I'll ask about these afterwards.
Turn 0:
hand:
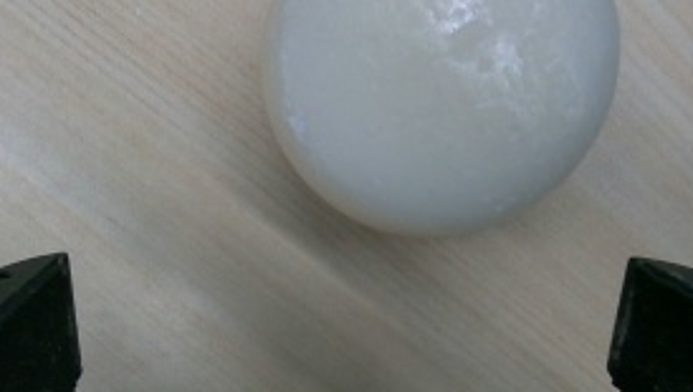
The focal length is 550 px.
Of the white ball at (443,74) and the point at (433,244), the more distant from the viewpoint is the point at (433,244).
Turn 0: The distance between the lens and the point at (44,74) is 5 in.
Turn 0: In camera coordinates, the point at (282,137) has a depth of 4 in.
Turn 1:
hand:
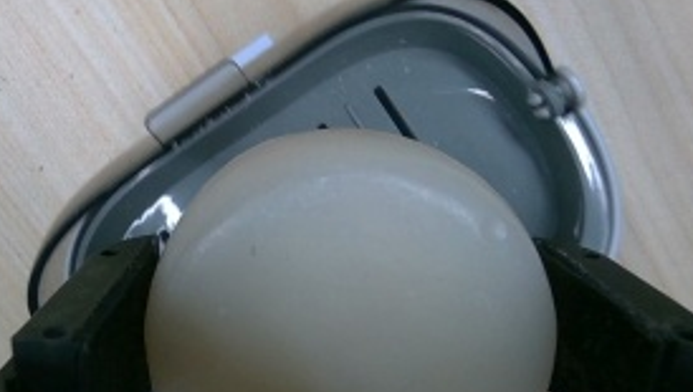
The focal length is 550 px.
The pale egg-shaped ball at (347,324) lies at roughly 3 in from the camera.
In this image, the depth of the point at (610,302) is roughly 3 in.
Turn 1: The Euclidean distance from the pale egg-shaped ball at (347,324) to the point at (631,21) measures 5 in.
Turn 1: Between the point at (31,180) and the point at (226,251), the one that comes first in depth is the point at (226,251).
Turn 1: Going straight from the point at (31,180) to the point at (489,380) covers 6 in.
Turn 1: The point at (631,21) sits 7 in from the camera.
